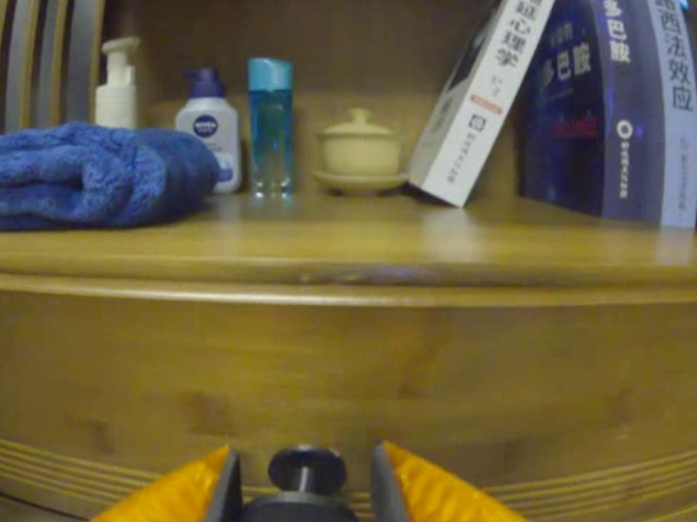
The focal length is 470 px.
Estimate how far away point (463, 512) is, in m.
0.097
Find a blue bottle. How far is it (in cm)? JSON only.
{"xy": [270, 125], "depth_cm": 40.2}
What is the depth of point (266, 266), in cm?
15.4
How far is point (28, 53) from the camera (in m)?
0.320
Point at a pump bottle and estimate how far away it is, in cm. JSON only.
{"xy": [118, 87], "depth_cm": 40.2}
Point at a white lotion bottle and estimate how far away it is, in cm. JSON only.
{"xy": [209, 122], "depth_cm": 41.6}
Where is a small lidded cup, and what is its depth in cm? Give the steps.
Position in the image: (361, 147)
Endpoints: (319, 151), (401, 151)
Size in the image = 401 - 319 = 82 px
True size ≈ 7.0 cm
Depth = focal length × true size / size in the image = 470 × 7.0 / 82 = 40.1 cm
